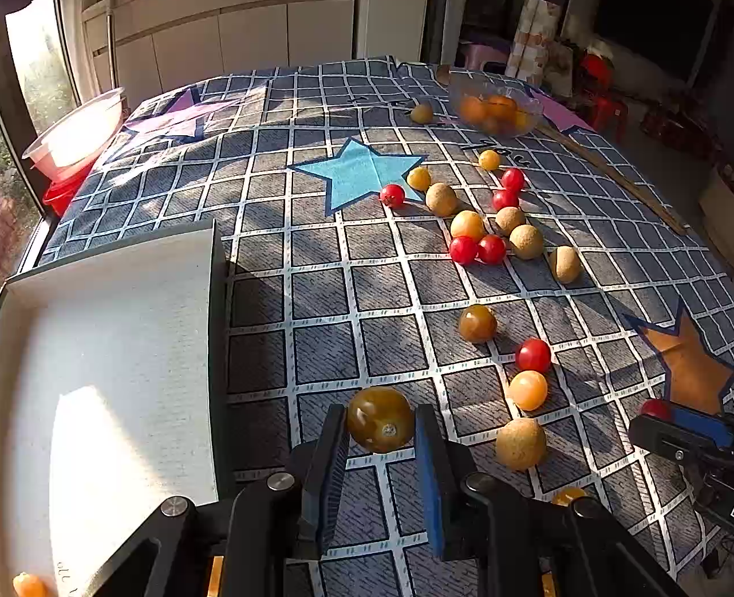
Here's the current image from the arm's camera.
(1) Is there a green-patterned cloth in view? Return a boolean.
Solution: false
(2) The point at column 160, row 369 — depth, in inches? Tell me briefly.
Solution: 7.0 inches from the camera.
(3) Measure the straight-line distance from the point at column 225, row 186 to the brownish-yellow tomato at pixel column 379, row 420. Report lengths in inches. Tell me briefly. Write skip for anything that's not in the picture.
Solution: ~10.6 inches
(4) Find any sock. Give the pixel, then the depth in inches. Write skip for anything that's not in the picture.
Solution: skip
(5) Can you tell how far the point at column 117, row 317 is from the camera, in inches? Tell me briefly.
Solution: 7.8 inches, roughly.
